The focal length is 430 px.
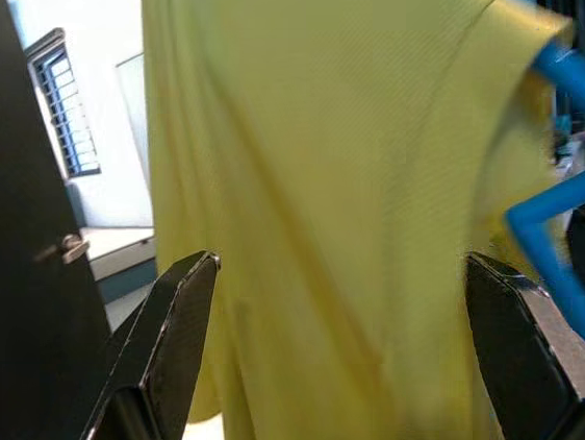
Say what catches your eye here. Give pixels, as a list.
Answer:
- cloth [326,193]

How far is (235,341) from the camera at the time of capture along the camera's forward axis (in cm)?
16.4

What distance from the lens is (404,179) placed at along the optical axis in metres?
0.101

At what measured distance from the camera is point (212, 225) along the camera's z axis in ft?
0.525

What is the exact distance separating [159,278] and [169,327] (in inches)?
0.72

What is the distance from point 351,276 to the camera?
113 mm

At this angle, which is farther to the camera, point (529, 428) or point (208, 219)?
point (208, 219)

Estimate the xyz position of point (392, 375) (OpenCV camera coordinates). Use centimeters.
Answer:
(2.5, 3.9, 10.6)

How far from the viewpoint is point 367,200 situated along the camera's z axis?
10.7 centimetres

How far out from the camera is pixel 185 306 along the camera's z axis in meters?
0.088

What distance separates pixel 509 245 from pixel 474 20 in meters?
0.053

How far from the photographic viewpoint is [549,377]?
69 millimetres

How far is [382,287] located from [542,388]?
4.2cm

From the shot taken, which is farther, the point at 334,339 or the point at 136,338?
the point at 334,339

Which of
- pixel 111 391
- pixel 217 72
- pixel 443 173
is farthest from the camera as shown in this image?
pixel 217 72

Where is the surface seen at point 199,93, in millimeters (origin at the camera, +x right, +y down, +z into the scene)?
(-35, -48, 160)

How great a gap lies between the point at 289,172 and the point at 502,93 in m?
0.063

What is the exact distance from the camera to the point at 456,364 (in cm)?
9.9
